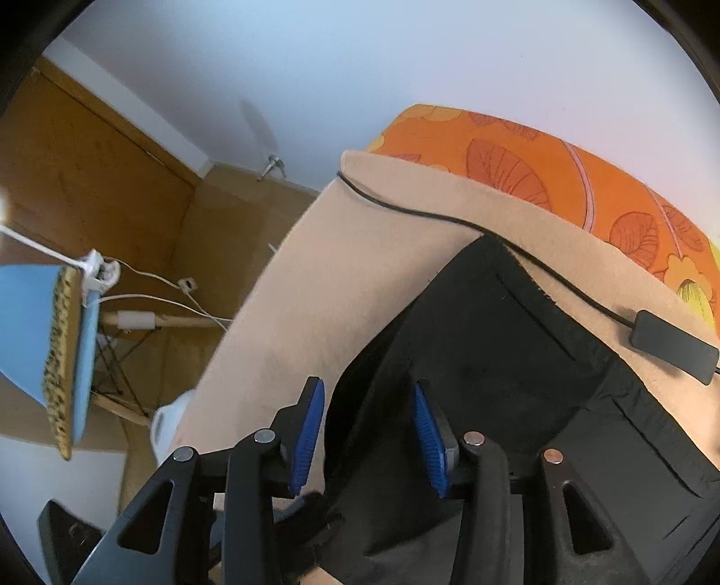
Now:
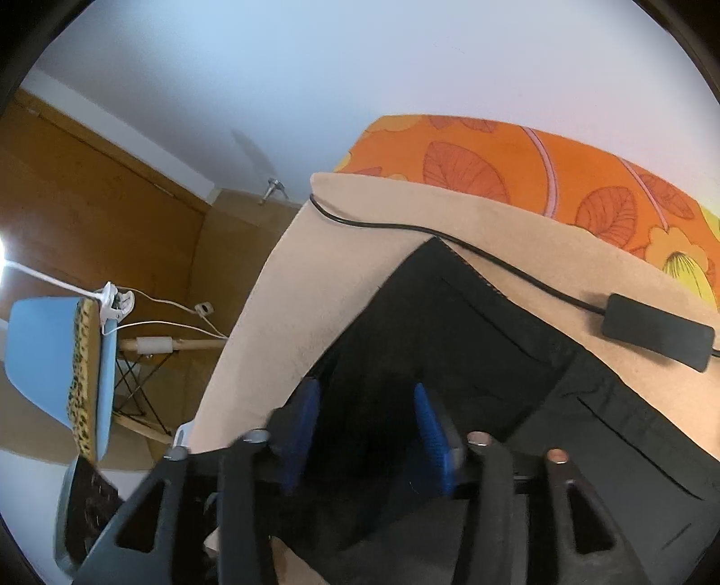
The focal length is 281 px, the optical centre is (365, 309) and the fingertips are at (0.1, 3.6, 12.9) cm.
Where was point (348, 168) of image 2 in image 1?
[382, 150]
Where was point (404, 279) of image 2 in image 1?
[457, 274]
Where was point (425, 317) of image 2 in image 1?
[479, 314]
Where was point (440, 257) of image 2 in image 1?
[495, 255]
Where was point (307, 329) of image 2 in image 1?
[339, 317]
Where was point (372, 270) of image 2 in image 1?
[417, 260]
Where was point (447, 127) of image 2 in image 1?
[489, 127]
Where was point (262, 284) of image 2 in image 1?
[279, 264]
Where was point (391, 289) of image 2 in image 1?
[442, 282]
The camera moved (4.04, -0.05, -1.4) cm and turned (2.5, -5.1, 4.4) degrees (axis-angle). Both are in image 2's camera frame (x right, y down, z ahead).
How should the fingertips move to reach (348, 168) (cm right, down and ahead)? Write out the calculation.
In image 1: (382, 150)
Lens distortion: large, but it mostly cancels out here
With the camera's turn undone = (382, 150) rotated by (-2.5, 5.1, -4.4) degrees = (395, 163)
Parallax in x = 395 - 348 = 47 px
Pixels from centre = 395 - 365 = 30 px
Depth = (focal length * move right - pixels from centre * move ahead) / parallax = (281 * 4.04 - 30 * (-1.4)) / 47 = (1135.24 - (-42)) / 47 = 1177.24 / 47 = 25.0 cm
Right of the camera: about -1.7 cm
Down from the camera: about -13.8 cm
Offset = (right, down, depth) - fingertips = (-1.7, -13.8, 25.0) - (0.1, 3.6, 12.9) = (-1.8, -17.4, 12.1) cm
Between the fingers? no
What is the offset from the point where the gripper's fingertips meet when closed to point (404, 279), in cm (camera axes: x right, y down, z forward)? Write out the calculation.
In image 1: (457, 274)
Lens distortion: small
With the camera's turn undone = (457, 274) rotated by (-2.5, 5.1, -4.4) degrees = (482, 277)
Parallax in x = 482 - 404 = 78 px
Pixels from centre = 482 - 365 = 117 px
Depth = (focal length * move right - pixels from centre * move ahead) / parallax = (281 * 4.04 - 117 * (-1.4)) / 78 = (1135.24 - (-163.8)) / 78 = 1299.04 / 78 = 16.7 cm
Right of the camera = (x - centre x) * depth / focal length = (404 - 365) * 16.7 / 281 = 2.3 cm
Down from the camera = (y - centre y) * depth / focal length = (279 - 309) * 16.7 / 281 = -1.8 cm
Offset = (right, down, depth) - fingertips = (2.3, -1.8, 16.7) - (0.1, 3.6, 12.9) = (2.2, -5.4, 3.8) cm
Between the fingers? no
